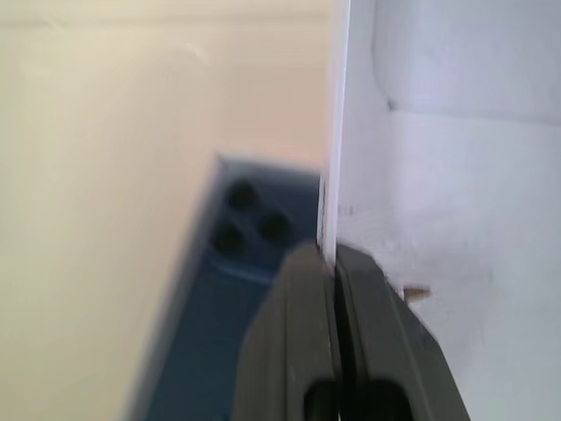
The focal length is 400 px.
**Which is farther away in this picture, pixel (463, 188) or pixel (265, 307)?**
Pixel (463, 188) is more distant.

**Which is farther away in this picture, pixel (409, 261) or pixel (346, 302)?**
Pixel (409, 261) is more distant.

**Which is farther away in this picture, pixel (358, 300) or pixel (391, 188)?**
Pixel (391, 188) is more distant.

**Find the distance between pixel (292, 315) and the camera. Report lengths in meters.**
Estimated at 0.065 m.

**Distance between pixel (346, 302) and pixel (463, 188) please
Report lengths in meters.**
Looks like 0.076 m.

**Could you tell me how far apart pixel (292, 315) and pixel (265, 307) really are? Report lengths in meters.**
That's roughly 0.007 m.

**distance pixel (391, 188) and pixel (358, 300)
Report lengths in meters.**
My estimate is 0.062 m.

